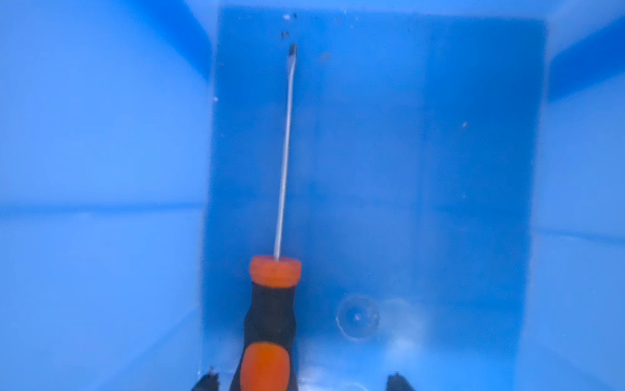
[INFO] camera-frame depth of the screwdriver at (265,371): 0.104 m
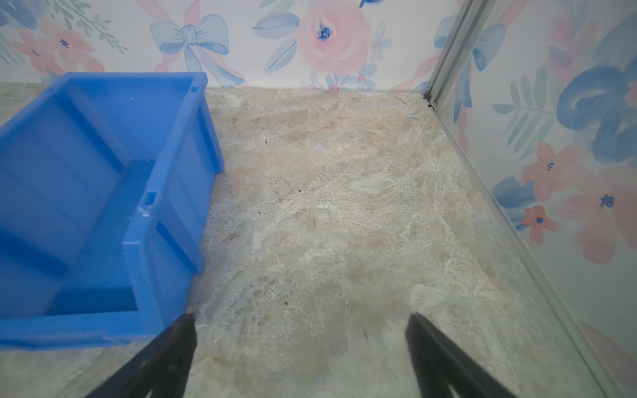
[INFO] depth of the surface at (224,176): 0.312 m
